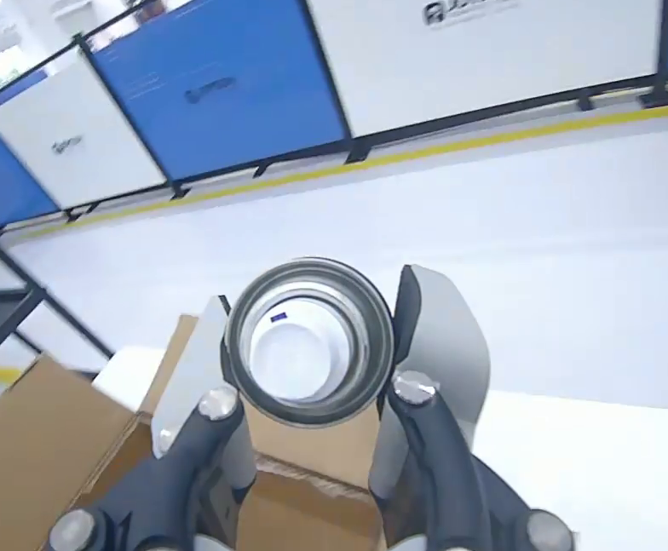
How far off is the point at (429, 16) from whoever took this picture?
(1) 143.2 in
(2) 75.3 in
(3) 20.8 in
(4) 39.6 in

2

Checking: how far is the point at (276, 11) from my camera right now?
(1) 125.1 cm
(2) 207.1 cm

2

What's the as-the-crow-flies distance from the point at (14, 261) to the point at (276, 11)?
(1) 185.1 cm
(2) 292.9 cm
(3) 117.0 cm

1

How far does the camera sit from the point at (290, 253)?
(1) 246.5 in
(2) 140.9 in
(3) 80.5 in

3

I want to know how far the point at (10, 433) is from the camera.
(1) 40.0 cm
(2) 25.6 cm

1

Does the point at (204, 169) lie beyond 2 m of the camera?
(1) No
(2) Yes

2

